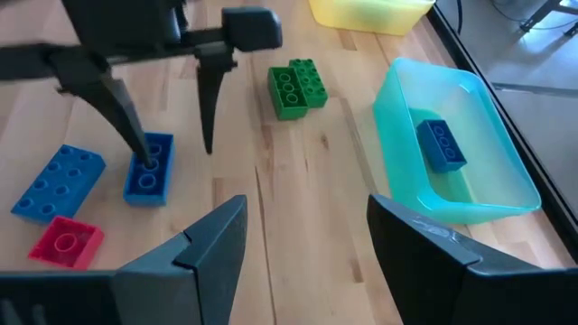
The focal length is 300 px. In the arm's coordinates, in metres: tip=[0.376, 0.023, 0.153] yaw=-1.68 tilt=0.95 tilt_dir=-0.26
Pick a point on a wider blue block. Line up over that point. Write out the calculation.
Wider blue block: pixel (57, 183)
Going straight down, the gripper lands at: (261, 287)
Gap right in the image ≈ -0.167 m
Gap up in the image ≈ 0.064 m
Image right, in the arm's axes = (cos(yaw), sin(yaw)) = (cos(-1.68), sin(-1.68)) = (-0.109, -0.994)
Image up, in the arm's axes = (-sin(yaw), cos(yaw)) = (0.994, -0.109)
Move = gap right · image right + gap up · image up = -0.167 · (-0.109, -0.994) + 0.064 · (0.994, -0.109) = (0.082, 0.159) m
New position = tip + move = (0.376, 0.023) + (0.082, 0.159) = (0.458, 0.182) m
Length of the move = √(0.082² + 0.159²) = 0.179 m
Lined up before the move (within 0.02 m)? 0.179 ≥ 0.02, so no
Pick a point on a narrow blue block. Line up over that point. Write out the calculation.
Narrow blue block: pixel (150, 172)
Going straight down, the gripper lands at: (261, 287)
Gap right in the image ≈ -0.103 m
Gap up in the image ≈ 0.083 m
Image right, in the arm's axes = (cos(yaw), sin(yaw)) = (cos(-1.68), sin(-1.68)) = (-0.109, -0.994)
Image up, in the arm's axes = (-sin(yaw), cos(yaw)) = (0.994, -0.109)
Move = gap right · image right + gap up · image up = -0.103 · (-0.109, -0.994) + 0.083 · (0.994, -0.109) = (0.094, 0.093) m
New position = tip + move = (0.376, 0.023) + (0.094, 0.093) = (0.470, 0.116) m
Length of the move = √(0.094² + 0.093²) = 0.132 m
Lined up before the move (within 0.02 m)? 0.132 ≥ 0.02, so no
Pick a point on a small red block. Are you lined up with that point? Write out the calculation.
Small red block: pixel (65, 243)
Going straight down, the gripper lands at: (261, 287)
Gap right in the image ≈ -0.147 m
Gap up in the image ≈ 0.020 m
Image right, in the arm's axes = (cos(yaw), sin(yaw)) = (cos(-1.68), sin(-1.68)) = (-0.109, -0.994)
Image up, in the arm's axes = (-sin(yaw), cos(yaw)) = (0.994, -0.109)
Move = gap right · image right + gap up · image up = -0.147 · (-0.109, -0.994) + 0.020 · (0.994, -0.109) = (0.036, 0.144) m
New position = tip + move = (0.376, 0.023) + (0.036, 0.144) = (0.412, 0.167) m
Length of the move = √(0.036² + 0.144²) = 0.148 m
Lined up (within 0.02 m)? 0.148 ≥ 0.02, so no
